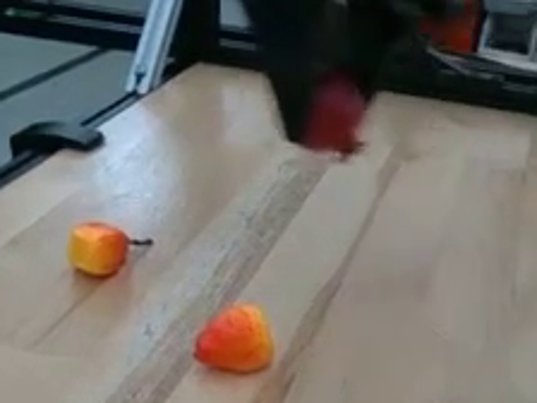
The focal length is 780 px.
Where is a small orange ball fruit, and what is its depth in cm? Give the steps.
Location: (236, 344)
Opposite edges: (201, 333), (273, 341)
Apparent span = sqrt((273 - 201)^2 + (341 - 333)^2) = 72 px
True span: about 3.2 cm
Depth = focal length * true span / apparent span = 780 * 3.2 / 72 = 34.7 cm
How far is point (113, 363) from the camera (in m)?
0.351
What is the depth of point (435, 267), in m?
0.454
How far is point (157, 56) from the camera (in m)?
0.684
